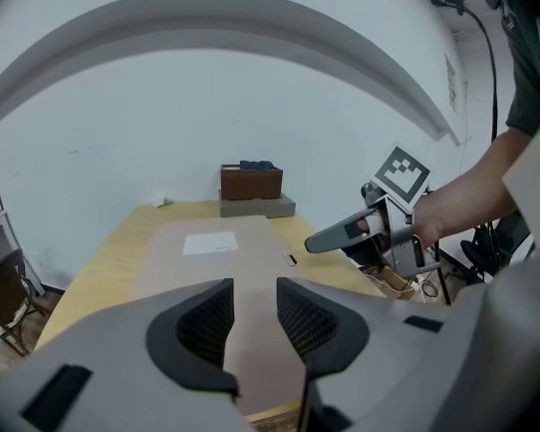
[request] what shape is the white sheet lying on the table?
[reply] Roughly rectangular
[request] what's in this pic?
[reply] A wide-angle view past two black-tipped gripper fingers shows a long table with a white sheet and stacked boxes against a white wall, while a person's arm on the right holds a handheld gripper device with a marker on it.
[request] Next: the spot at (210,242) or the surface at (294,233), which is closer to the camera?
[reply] The spot at (210,242).
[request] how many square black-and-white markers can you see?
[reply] There is one square black-and-white marker.
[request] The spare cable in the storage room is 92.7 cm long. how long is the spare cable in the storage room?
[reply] 92.7 cm
